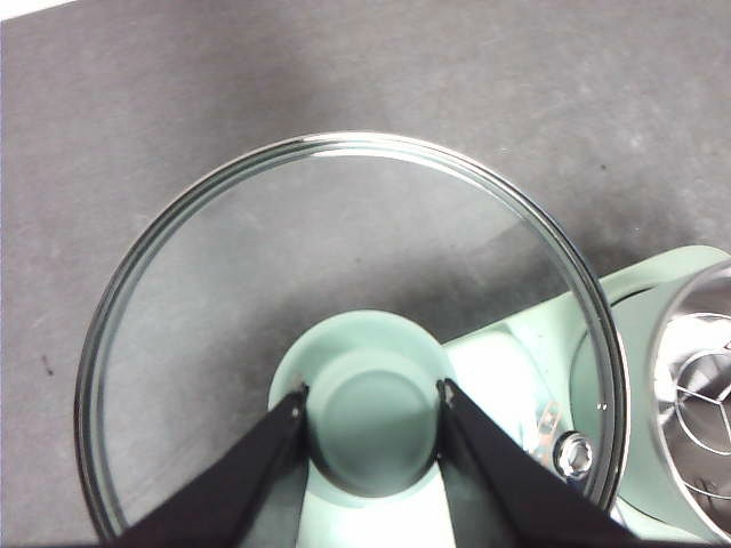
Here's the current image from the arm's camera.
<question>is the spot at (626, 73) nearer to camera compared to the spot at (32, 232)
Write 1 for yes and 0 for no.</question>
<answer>0</answer>
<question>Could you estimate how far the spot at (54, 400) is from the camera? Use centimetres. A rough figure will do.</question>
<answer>Around 36 centimetres</answer>
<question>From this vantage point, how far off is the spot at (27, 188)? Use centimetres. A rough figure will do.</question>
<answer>Around 39 centimetres</answer>
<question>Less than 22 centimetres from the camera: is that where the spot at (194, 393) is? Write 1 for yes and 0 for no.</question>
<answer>0</answer>
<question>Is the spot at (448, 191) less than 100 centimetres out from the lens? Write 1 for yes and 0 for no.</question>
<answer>1</answer>
